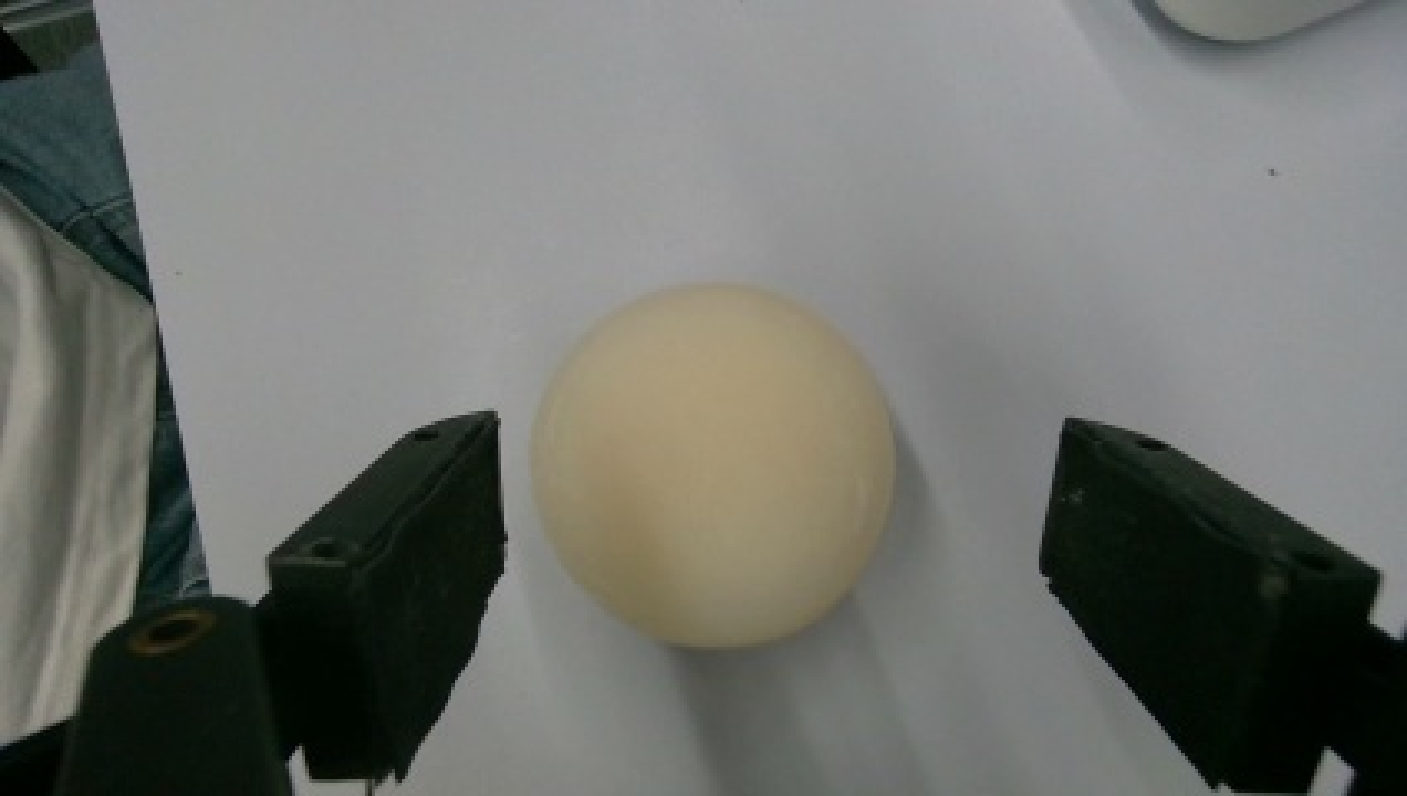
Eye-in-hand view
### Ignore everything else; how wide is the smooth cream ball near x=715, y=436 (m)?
Around 0.065 m across.

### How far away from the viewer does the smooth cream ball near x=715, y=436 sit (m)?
It's roughly 0.125 m from the lens.

